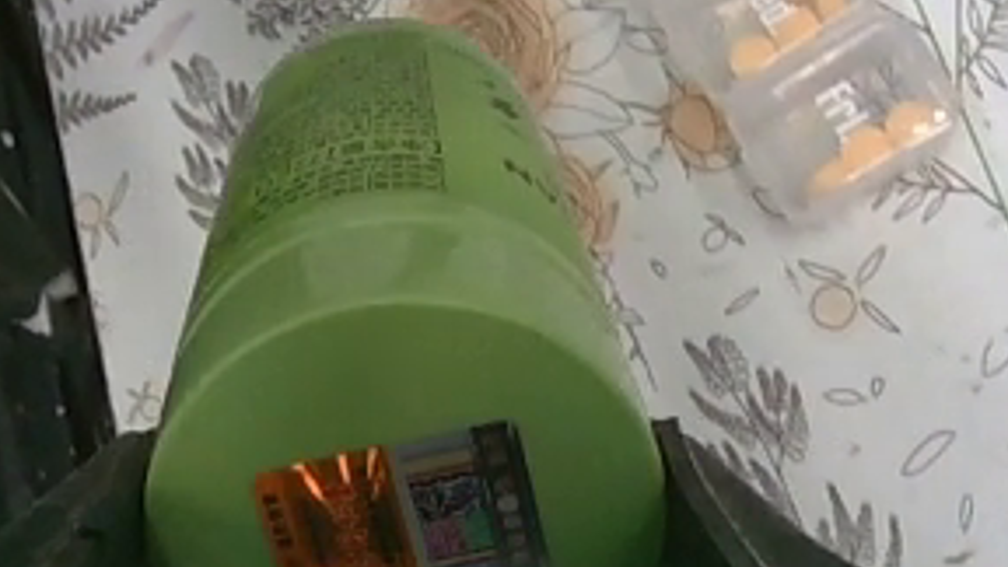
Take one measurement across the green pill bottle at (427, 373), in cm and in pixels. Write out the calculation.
Physical size ≈ 4.5 cm
Endpoints: (150, 470), (606, 311)
Size in the image = √((606 - 150)² + (470 - 311)²) = 483 px
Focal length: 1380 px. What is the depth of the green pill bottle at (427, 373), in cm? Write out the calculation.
Depth = focal length · physical size / size in the image = 1380 · 4.5 / 483 = 12.9 cm
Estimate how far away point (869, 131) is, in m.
0.283
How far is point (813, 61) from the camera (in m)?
0.288
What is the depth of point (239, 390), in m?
0.121
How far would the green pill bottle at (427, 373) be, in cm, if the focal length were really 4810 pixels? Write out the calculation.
Depth = focal length · physical size / size in the image = 4810 · 4.5 / 483 = 44.8 cm
